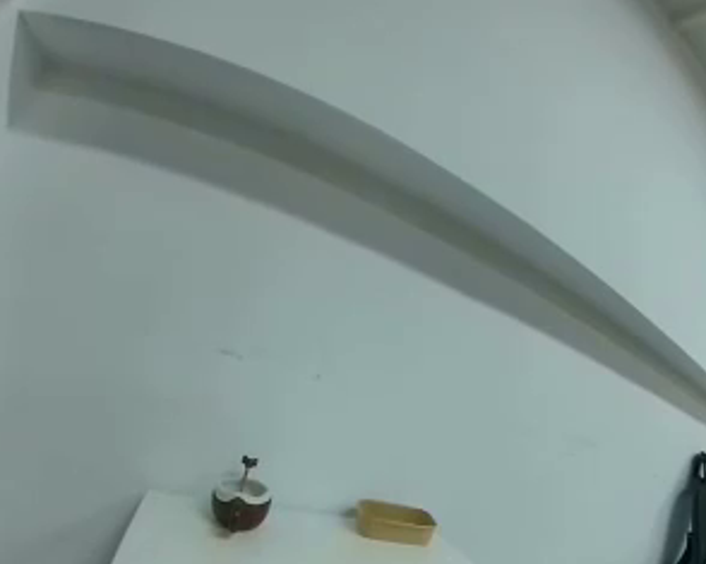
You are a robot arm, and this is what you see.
(1) distance from camera to point (157, 558)? Tell me briefly.
Solution: Looking through the camera, point (157, 558) is about 40.7 centimetres away.
(2) Determine whether point (500, 459) is positioned farther from the camera than point (274, 416). True or false?
Solution: True
(3) i need the depth for point (606, 392)
Tell me briefly.
Solution: The camera's distance to point (606, 392) comes out to 103.9 centimetres.
